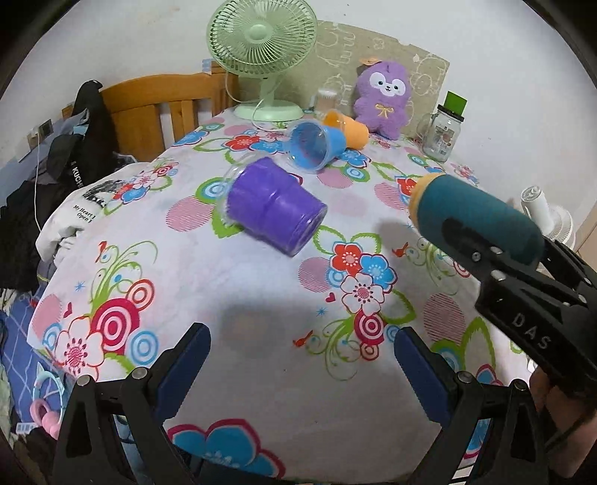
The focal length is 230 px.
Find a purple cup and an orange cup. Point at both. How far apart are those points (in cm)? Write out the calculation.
Purple cup: at (262, 197), depth ≈ 18.7 cm
Orange cup: at (355, 132), depth ≈ 34.5 cm
Difference in the image plane ≈ 21.1 cm
Depth difference = 34.5 - 18.7 = 15.8 cm
Distance = √(difference in the image plane² + depth difference²) = √(21.1² + 15.8²) = 26.4 cm
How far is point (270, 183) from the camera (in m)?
0.184
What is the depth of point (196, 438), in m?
0.106
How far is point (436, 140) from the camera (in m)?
0.426
